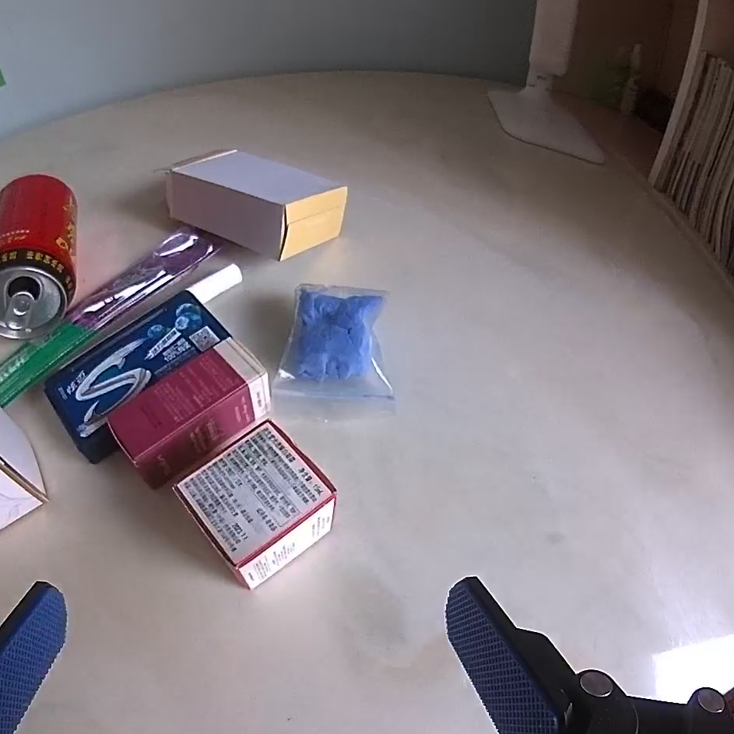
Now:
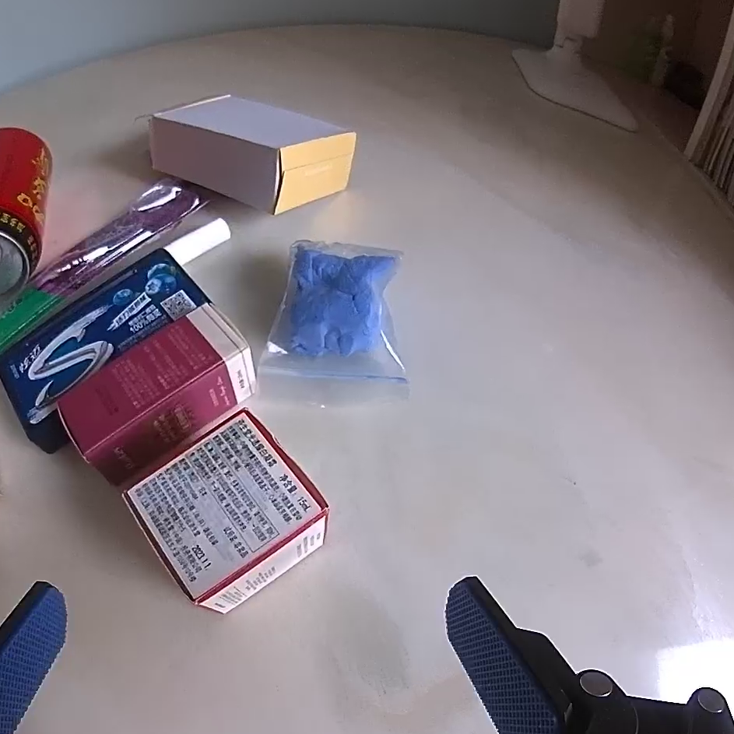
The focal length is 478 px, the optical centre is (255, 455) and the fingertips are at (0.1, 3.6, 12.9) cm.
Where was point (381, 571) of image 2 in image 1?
[381, 552]
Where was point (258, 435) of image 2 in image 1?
[279, 439]
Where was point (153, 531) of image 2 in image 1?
[200, 514]
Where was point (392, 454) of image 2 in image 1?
[385, 457]
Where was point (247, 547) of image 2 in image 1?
[275, 523]
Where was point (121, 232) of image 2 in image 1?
[145, 274]
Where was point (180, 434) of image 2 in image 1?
[210, 444]
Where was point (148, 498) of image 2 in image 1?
[195, 489]
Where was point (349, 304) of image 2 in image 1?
[346, 337]
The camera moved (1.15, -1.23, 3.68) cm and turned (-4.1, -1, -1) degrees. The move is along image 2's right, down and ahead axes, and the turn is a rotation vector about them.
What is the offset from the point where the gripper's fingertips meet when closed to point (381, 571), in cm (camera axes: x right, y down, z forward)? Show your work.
In image 1: (381, 552)
Lens distortion: small
With the camera's turn undone = (381, 552) rotated by (4.1, 1, 1) degrees = (387, 519)
Shift in y = 519 - 571 = -52 px
Pixels from centre = 519 - 455 = 64 px
Depth = (focal length × move down - pixels from centre × move ahead) / shift = (478 × (-1.23) - 64 × 3.68) / (-52) = (-587.94 - 235.52) / (-52) = -823.46 / (-52) = 15.8 cm
Right of the camera ≈ 4.3 cm
Down from the camera ≈ 4.0 cm
From the fingertips = (right, down, depth) - fingertips = (4.3, 4.0, 15.8) - (0.1, 3.6, 12.9) = (4.2, 0.4, 2.9) cm
Is that point where the fingertips would close? no
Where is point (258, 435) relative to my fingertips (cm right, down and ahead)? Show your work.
In image 1: (279, 439)
Lens distortion: small
With the camera's turn undone = (279, 439) rotated by (4.1, 1, 1) degrees = (288, 405)
Shift in x = 288 - 258 = 30 px
Pixels from centre = 288 - 255 = 33 px
Depth = (focal length × move right - pixels from centre × move ahead) / shift = (478 × 1.15 - 33 × 3.68) / 30 = (549.7 - 121.44) / 30 = 428.26 / 30 = 14.3 cm
Right of the camera = (x - centre x) × depth / focal length = (258 - 255) × 14.3 / 478 = 0.1 cm
Down from the camera = (y - centre y) × depth / focal length = (435 - 455) × 14.3 / 478 = -0.6 cm
From the fingertips = (right, down, depth) - fingertips = (0.1, -0.6, 14.3) - (0.1, 3.6, 12.9) = (0.0, -4.2, 1.4) cm
Is that point where the fingertips would close? no
